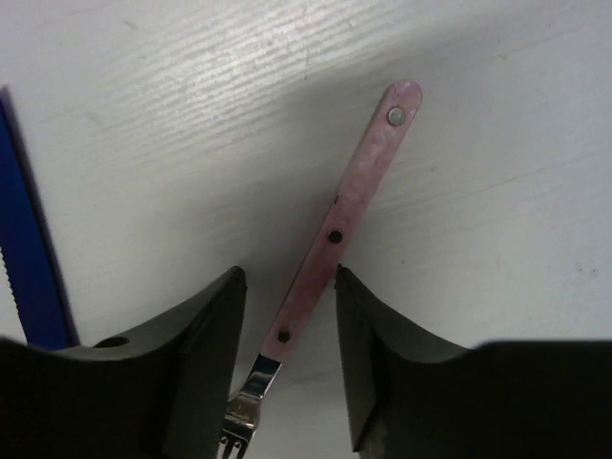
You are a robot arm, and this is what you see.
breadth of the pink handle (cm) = 1.2
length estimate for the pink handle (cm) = 11.9
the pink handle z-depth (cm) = 12.9
